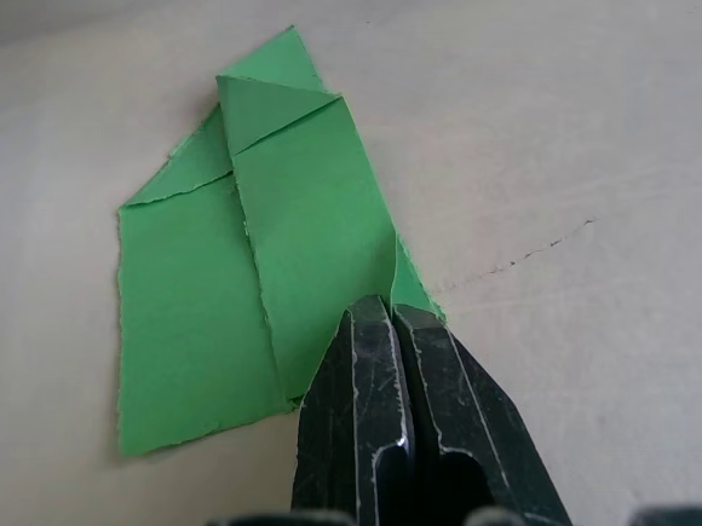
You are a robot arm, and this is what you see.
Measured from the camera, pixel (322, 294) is 11.3 centimetres away.
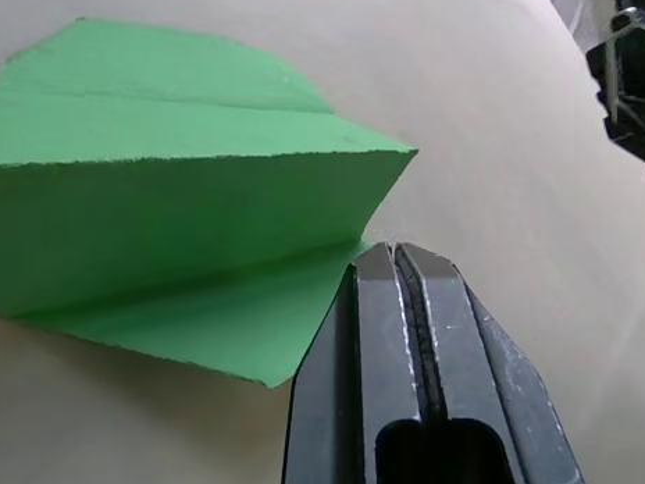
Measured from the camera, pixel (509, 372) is 6.6 centimetres away.
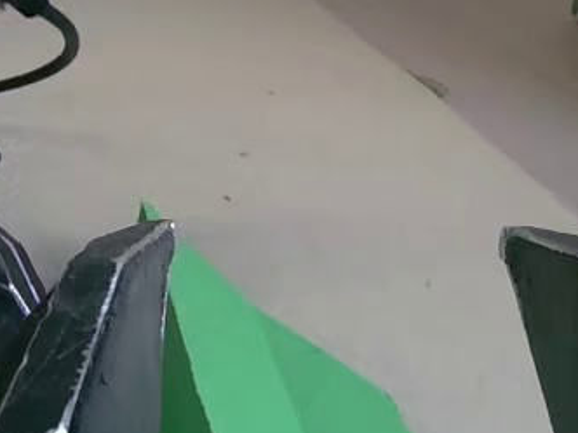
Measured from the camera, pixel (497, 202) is 31.5 centimetres away.
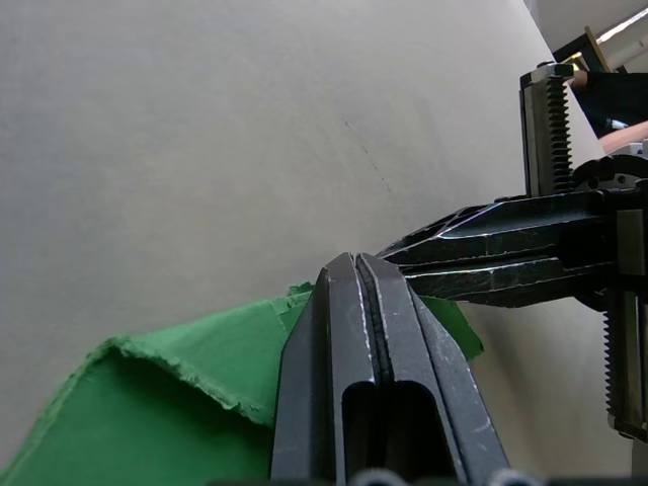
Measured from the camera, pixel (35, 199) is 6.9 centimetres away.
